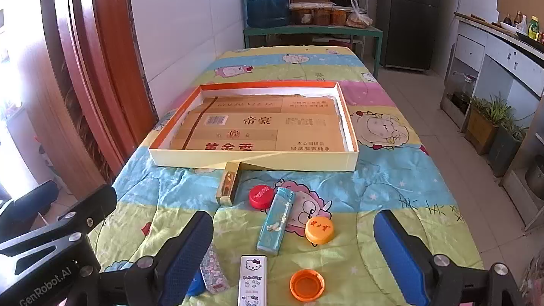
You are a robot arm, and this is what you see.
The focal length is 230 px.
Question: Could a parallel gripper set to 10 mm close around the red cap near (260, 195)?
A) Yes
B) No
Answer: B

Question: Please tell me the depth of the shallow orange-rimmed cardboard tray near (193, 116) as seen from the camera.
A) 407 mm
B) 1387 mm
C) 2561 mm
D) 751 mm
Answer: A

